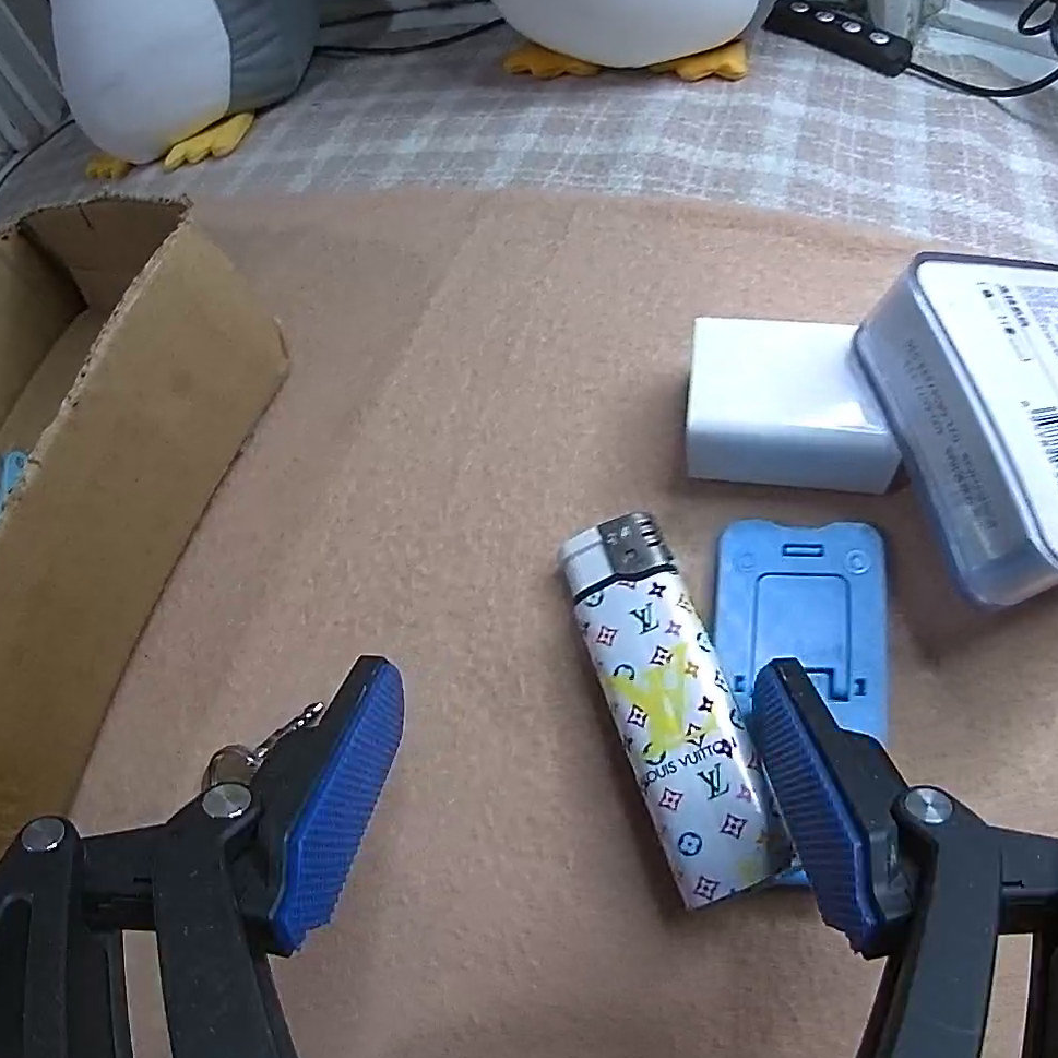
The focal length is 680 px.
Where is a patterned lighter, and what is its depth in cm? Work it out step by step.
Position in the image: (672, 720)
Edge pixels: (616, 730), (728, 687)
Size in the image = sqrt((728 - 616)^2 + (730 - 687)^2) = 120 px
Physical size ≈ 2.2 cm
Distance = focal length * physical size / size in the image = 680 * 2.2 / 120 = 12.5 cm
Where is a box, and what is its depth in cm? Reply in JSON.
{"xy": [58, 520], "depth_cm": 12.3}
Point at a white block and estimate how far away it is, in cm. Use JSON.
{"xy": [781, 418], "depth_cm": 13.4}
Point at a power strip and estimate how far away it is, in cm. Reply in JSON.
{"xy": [841, 23], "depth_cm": 22.7}
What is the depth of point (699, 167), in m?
0.21
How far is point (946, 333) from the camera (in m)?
0.11
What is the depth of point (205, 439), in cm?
16.7
